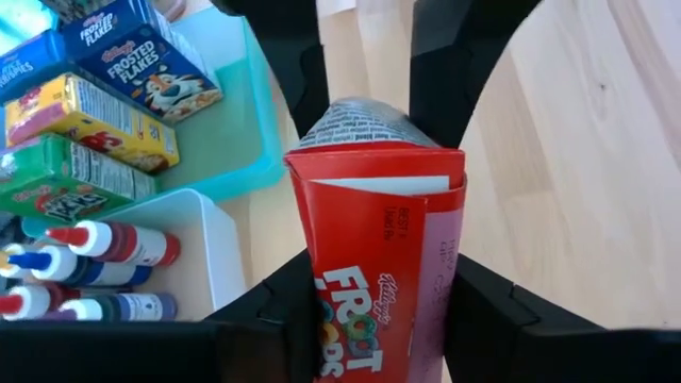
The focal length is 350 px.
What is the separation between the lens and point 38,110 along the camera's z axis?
0.273 metres

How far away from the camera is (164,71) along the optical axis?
0.331 metres

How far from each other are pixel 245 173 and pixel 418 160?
0.257 meters

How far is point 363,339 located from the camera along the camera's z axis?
0.079 meters

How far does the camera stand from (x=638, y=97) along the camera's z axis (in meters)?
0.297

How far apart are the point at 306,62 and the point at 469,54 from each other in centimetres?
4.4

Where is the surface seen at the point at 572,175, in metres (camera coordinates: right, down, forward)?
(0.197, -0.017, 0.293)

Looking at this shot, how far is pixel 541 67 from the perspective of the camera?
1.062ft

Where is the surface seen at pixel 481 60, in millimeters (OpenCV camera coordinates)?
(38, -37, 94)

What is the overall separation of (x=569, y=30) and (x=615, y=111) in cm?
9.2

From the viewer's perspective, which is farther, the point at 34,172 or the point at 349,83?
the point at 349,83

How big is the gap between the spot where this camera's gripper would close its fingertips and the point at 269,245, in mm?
245

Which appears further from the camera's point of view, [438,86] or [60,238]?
[60,238]

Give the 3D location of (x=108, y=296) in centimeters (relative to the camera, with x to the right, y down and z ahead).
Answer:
(-19.1, 8.2, 27.7)

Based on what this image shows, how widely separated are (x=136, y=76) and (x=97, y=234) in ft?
0.503

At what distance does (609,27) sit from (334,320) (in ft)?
1.297

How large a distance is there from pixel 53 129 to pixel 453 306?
0.338 m

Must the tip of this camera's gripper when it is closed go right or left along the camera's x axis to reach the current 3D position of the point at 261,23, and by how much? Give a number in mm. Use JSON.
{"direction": "left", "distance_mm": 30}

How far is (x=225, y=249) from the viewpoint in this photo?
30.7cm

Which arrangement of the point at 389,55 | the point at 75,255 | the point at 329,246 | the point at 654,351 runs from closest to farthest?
the point at 654,351, the point at 329,246, the point at 75,255, the point at 389,55

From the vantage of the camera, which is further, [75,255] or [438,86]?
[75,255]

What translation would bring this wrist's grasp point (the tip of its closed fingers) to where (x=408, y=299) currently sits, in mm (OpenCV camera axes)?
(4, 4, -34)

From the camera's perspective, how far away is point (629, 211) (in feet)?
0.906

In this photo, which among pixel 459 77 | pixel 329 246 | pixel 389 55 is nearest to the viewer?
pixel 329 246

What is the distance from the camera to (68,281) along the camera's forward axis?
281 mm

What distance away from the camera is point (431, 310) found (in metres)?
0.079

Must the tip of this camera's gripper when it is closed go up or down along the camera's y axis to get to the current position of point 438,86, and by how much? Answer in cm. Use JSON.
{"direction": "up", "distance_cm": 5.0}
